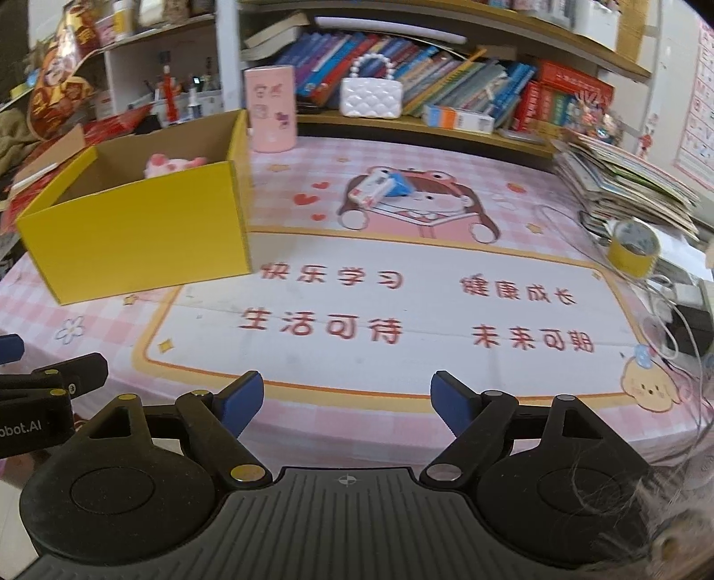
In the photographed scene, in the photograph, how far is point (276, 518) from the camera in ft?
0.147

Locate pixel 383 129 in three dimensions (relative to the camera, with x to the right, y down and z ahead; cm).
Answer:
(8.1, -35.0, 63.4)

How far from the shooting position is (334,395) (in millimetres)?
227

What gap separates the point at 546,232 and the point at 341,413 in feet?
1.247

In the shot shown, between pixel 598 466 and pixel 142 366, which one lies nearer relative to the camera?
pixel 598 466

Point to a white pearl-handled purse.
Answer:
(370, 96)

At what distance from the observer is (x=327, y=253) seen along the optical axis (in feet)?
1.127

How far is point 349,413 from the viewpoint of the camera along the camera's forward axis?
0.218m

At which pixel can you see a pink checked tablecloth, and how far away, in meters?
(446, 156), 0.579 meters

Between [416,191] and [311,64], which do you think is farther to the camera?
[311,64]

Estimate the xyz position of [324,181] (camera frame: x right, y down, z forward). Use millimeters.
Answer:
(-30, -168, 471)

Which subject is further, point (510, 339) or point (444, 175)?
point (444, 175)

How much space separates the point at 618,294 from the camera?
0.313m

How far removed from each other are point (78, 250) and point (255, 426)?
235 millimetres

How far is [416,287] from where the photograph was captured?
0.309 m

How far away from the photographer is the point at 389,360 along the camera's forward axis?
250 millimetres

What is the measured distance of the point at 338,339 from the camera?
0.865ft

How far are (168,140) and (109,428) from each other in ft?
1.433

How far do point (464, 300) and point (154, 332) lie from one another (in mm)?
284
